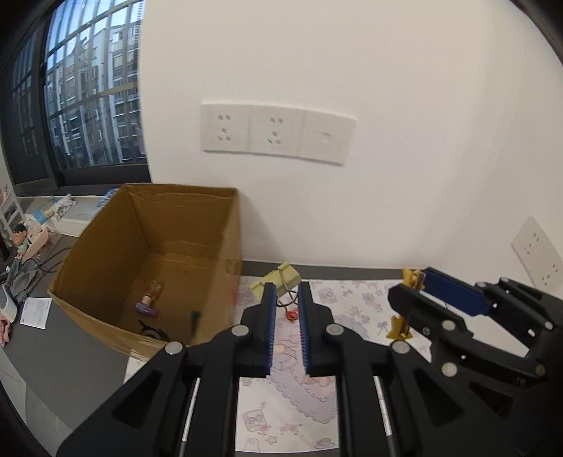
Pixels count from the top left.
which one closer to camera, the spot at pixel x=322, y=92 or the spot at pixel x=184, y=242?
The spot at pixel x=322, y=92 is nearer the lens.
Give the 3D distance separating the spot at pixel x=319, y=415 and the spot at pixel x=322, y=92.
About 55.5 centimeters apart.
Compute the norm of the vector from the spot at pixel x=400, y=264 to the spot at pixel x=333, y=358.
Roughly 60.3 centimeters.
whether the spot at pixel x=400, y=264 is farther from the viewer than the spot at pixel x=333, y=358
Yes.
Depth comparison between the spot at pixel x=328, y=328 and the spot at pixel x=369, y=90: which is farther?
The spot at pixel x=369, y=90, by depth.
